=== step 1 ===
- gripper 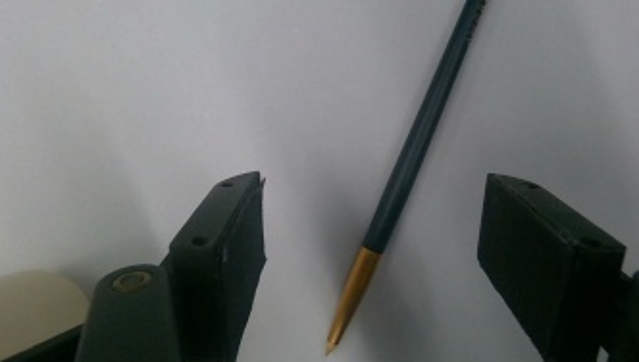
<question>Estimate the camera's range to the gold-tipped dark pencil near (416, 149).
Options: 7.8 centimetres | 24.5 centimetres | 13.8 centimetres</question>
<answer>13.8 centimetres</answer>
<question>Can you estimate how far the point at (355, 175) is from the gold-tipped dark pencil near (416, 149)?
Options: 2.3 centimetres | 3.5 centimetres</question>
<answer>2.3 centimetres</answer>
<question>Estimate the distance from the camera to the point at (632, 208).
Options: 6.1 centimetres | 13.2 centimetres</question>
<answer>13.2 centimetres</answer>
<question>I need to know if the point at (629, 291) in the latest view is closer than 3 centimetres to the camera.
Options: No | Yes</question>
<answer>No</answer>
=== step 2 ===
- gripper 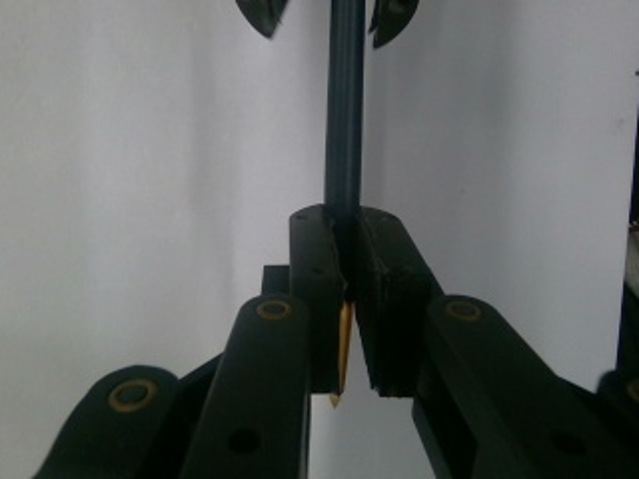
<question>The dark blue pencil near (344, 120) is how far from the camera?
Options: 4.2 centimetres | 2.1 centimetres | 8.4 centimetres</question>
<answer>8.4 centimetres</answer>
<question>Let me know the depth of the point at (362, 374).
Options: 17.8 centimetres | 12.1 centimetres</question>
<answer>17.8 centimetres</answer>
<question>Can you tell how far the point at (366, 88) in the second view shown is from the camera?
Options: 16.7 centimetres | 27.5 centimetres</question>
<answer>16.7 centimetres</answer>
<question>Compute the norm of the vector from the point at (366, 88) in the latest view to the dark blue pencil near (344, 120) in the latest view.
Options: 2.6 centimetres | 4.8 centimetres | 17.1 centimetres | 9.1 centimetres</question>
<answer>9.1 centimetres</answer>
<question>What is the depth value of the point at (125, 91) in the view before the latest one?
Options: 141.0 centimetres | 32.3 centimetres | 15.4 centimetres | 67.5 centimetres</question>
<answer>15.4 centimetres</answer>
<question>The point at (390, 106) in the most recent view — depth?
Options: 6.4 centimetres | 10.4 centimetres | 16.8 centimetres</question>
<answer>16.8 centimetres</answer>
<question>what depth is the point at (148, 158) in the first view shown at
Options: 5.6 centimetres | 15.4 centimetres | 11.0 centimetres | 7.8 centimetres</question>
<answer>15.4 centimetres</answer>
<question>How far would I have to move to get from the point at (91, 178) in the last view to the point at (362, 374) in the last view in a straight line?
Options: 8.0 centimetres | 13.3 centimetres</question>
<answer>13.3 centimetres</answer>
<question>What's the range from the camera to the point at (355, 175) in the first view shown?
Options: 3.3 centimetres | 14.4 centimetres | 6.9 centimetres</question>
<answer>14.4 centimetres</answer>
